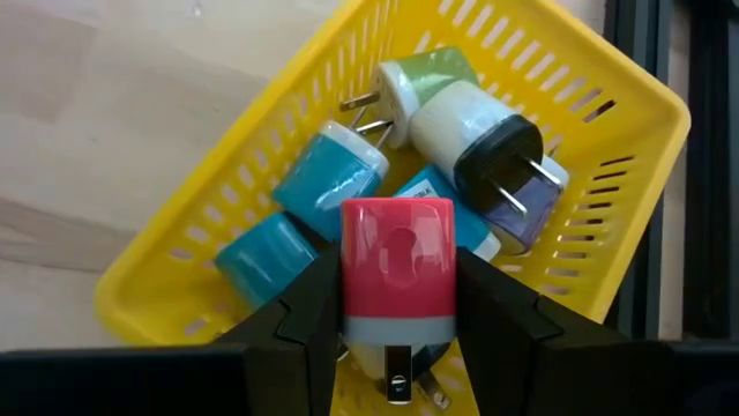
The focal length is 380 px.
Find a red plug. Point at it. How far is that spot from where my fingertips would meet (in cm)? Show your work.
Where the fingertips would meet: at (403, 268), depth ≈ 10.9 cm
Red plug: at (398, 250), depth ≈ 8.8 cm
Ahead = object depth − fingertip depth = 8.8 − 10.9 = -2.1 cm
Right of the fingertips ≈ -0.3 cm
Down from the fingertips ≈ -0.8 cm
Total distance = √(ahead² + right² + down²) = √((-2.1)² + (-0.3)² + (-0.8)²) = 2.3 cm
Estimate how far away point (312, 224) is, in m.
0.12
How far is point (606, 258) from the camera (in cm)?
11.3
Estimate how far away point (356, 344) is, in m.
0.10
